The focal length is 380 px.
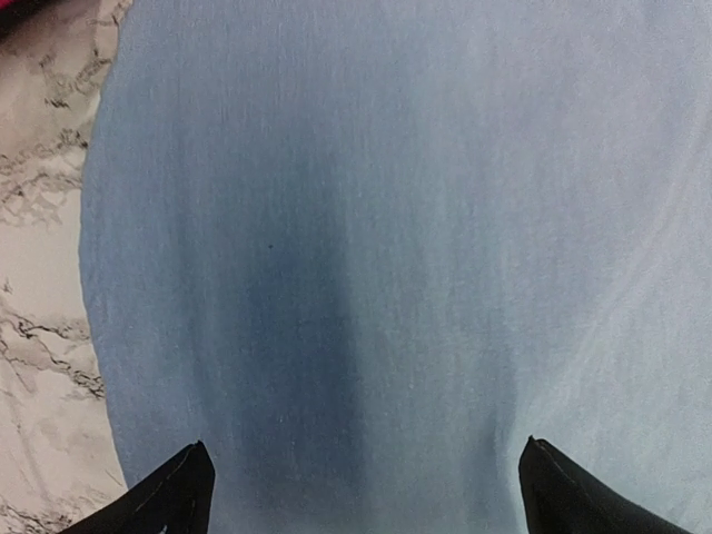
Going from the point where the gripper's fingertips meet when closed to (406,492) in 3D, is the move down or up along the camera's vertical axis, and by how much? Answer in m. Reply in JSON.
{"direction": "down", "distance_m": 0.025}

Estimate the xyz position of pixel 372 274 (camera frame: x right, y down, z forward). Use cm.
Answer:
(0.3, 0.0, 11.5)

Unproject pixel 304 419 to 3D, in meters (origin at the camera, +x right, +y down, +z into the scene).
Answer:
(-0.019, 0.048, 0.116)

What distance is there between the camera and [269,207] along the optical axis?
4.45 inches

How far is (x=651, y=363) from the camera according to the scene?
12.1 cm

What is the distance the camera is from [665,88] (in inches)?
4.61

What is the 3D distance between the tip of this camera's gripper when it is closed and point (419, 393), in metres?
0.03

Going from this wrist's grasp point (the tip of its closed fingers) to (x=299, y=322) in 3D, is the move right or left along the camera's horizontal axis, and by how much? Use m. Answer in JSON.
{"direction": "left", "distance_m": 0.021}

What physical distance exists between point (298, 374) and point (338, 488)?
0.150 feet

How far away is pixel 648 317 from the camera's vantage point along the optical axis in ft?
0.39

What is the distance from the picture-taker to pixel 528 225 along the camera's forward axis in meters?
0.12

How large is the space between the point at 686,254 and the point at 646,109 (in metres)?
0.06

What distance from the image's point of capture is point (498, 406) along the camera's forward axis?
0.12 m

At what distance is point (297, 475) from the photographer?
4.62 inches

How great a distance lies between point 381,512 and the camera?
0.12 m

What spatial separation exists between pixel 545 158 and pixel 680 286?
0.08 meters

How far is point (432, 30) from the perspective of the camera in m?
0.11

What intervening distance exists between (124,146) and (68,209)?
0.03m

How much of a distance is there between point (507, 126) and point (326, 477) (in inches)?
5.38

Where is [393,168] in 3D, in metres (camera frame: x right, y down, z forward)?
(0.009, -0.033, 0.114)

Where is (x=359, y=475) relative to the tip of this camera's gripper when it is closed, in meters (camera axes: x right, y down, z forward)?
(-0.002, 0.017, 0.025)
